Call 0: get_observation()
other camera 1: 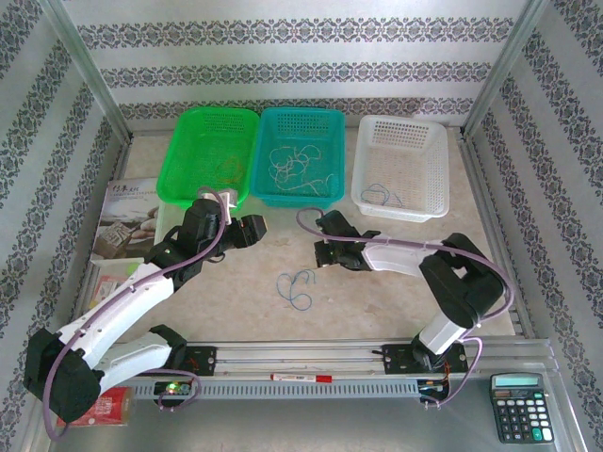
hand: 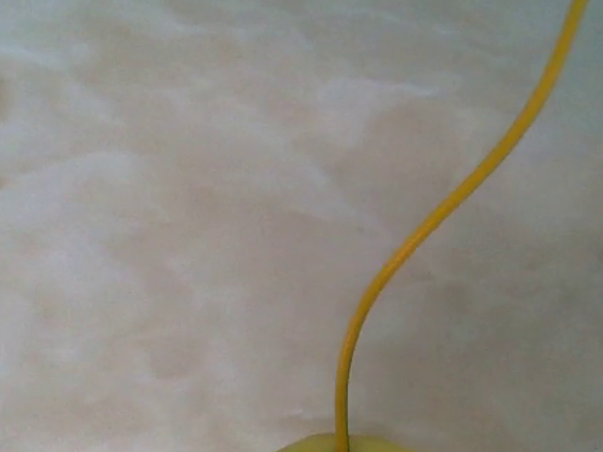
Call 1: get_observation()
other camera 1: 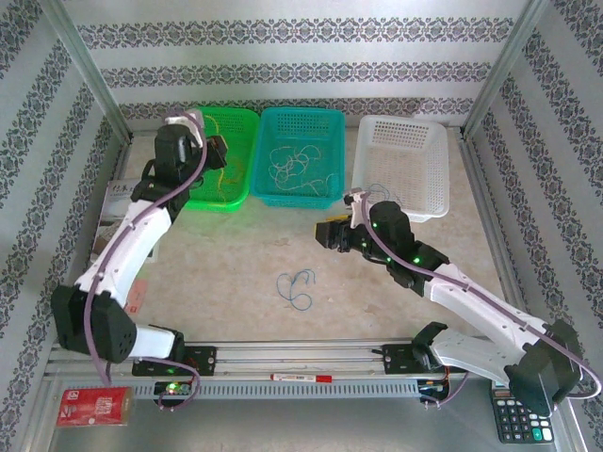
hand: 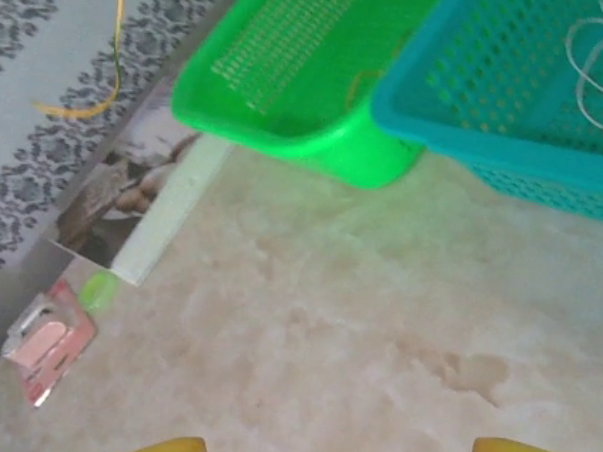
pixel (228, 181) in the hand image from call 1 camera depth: 57.4 centimetres
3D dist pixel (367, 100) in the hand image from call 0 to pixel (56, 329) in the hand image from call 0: 7.9 centimetres
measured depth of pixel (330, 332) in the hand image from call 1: 39.0 centimetres
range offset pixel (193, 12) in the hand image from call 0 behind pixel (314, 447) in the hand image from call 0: 3.7 centimetres
